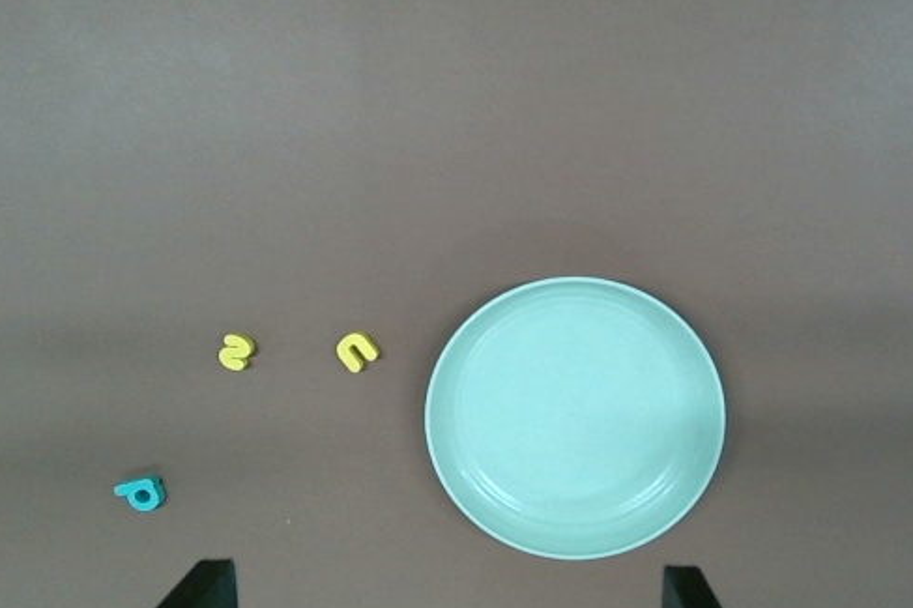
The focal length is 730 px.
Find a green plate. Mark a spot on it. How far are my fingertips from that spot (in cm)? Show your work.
Where the fingertips would meet: pixel (456, 580), depth ≈ 16.4 cm
Green plate: pixel (575, 418), depth ≈ 50.0 cm
Ahead = object depth - fingertip depth = 50.0 - 16.4 = 33.6 cm
Right of the fingertips ≈ 6.0 cm
Down from the fingertips ≈ 1.0 cm
Total distance = √(ahead² + right² + down²) = √(33.6² + 6.0² + 1.0²) = 34.1 cm
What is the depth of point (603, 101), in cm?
45.9
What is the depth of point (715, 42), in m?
0.447
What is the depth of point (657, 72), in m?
0.453
